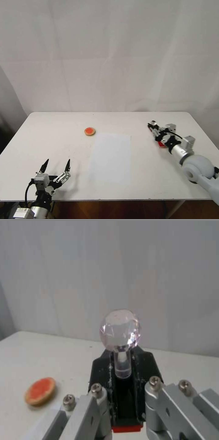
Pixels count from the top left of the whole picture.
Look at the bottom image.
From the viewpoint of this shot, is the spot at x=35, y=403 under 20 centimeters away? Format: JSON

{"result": false}

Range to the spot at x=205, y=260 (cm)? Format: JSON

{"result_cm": 28.7}

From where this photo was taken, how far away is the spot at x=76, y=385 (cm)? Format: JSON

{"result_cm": 37.2}

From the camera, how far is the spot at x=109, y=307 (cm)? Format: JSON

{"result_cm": 43.0}

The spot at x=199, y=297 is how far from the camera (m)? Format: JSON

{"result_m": 0.312}

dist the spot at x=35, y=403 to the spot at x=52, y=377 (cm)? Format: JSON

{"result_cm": 5.9}

